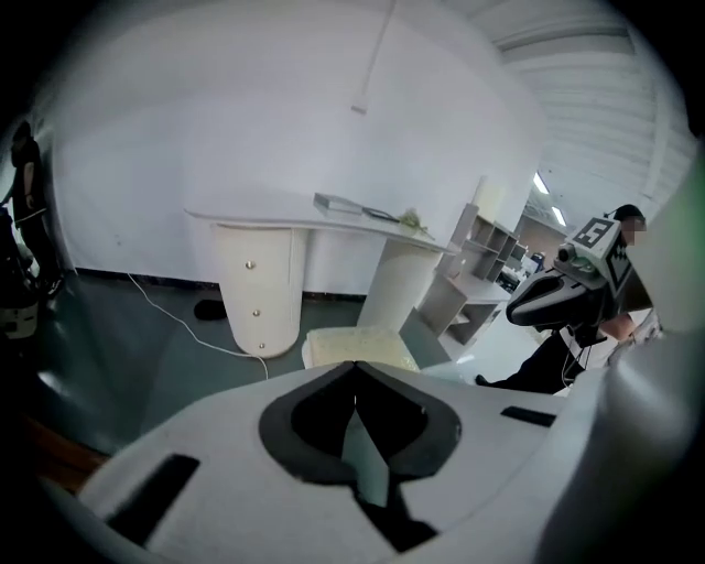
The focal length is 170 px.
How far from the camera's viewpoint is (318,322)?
1.117m

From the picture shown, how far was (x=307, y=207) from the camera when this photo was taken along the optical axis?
22.92 inches

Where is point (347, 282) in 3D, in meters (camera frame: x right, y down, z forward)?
(-0.067, 0.014, 1.254)

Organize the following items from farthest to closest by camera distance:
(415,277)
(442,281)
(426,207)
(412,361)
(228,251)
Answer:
(442,281) > (426,207) > (415,277) > (412,361) > (228,251)

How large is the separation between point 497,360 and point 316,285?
88.24 inches

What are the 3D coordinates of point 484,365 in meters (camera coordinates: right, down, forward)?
(1.436, 0.953, 1.473)

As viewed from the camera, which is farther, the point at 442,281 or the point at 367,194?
the point at 442,281

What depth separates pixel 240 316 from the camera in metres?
0.593

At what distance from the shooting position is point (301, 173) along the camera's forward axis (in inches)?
29.95

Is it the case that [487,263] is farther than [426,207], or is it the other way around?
[487,263]

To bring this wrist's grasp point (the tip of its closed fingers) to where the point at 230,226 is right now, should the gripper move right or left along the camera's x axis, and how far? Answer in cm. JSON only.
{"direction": "left", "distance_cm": 35.7}

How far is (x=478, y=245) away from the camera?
1251mm

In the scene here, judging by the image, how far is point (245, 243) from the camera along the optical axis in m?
0.433

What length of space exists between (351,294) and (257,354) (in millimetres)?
810

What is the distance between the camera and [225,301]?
1.882 ft

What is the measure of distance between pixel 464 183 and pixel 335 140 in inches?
37.58

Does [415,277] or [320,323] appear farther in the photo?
[320,323]

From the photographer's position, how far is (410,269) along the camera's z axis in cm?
74.5

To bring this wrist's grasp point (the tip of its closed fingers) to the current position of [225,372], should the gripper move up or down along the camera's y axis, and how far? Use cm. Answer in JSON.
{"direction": "down", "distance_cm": 41.2}

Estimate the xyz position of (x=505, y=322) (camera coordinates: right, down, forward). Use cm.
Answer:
(254.1, 71.2, 223.1)

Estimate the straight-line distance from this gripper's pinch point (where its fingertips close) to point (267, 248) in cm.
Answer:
49.4

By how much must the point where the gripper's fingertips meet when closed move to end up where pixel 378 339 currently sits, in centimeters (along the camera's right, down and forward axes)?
(7.2, 16.2, 46.8)

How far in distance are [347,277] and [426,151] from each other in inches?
39.49

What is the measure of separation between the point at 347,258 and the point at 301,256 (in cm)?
52.9

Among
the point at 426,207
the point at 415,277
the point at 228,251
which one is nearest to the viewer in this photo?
the point at 228,251

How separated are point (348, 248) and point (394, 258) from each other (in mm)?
420

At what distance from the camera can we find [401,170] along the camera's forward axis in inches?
34.12
